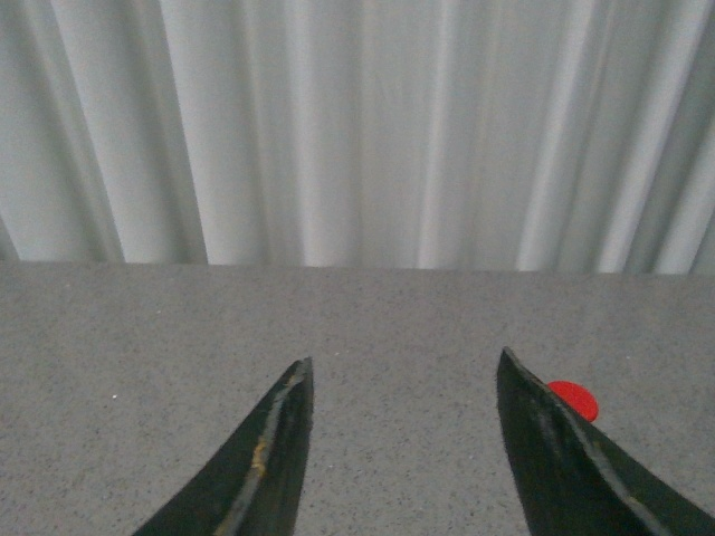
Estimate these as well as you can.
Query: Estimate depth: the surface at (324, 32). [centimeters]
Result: 50.8
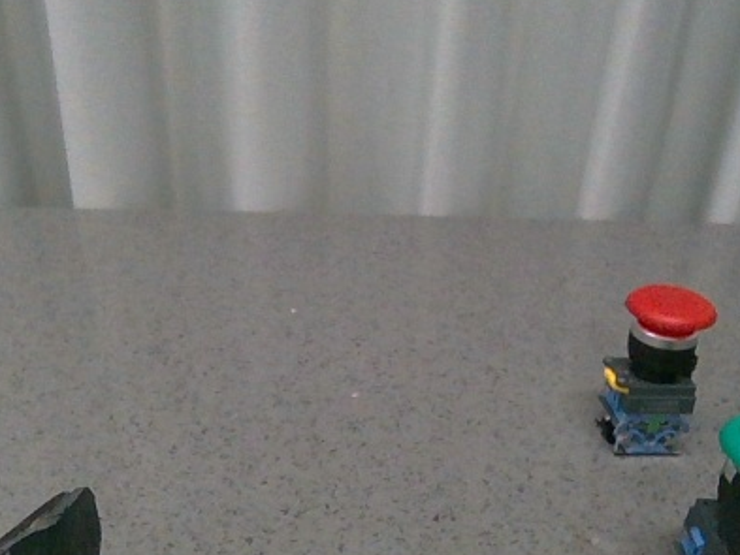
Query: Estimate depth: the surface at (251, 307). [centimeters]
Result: 49.5
